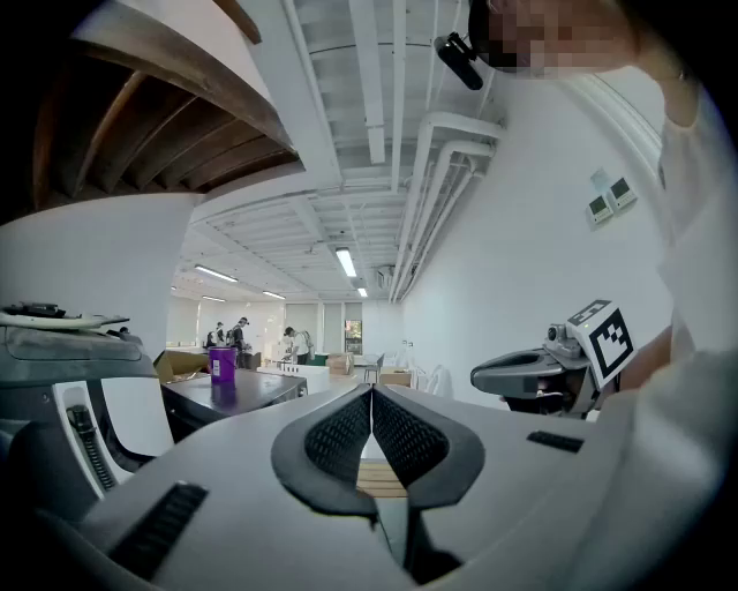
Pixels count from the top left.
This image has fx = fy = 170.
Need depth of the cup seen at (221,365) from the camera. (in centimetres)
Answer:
~73.2 centimetres.
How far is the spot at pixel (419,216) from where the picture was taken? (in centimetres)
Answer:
~179.6 centimetres.
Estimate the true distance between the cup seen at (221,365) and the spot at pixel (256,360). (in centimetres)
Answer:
~424.2 centimetres.
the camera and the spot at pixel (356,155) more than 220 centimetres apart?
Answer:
No.
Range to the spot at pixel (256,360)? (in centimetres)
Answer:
~405.6 centimetres.
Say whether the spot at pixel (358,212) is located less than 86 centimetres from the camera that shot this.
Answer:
No.
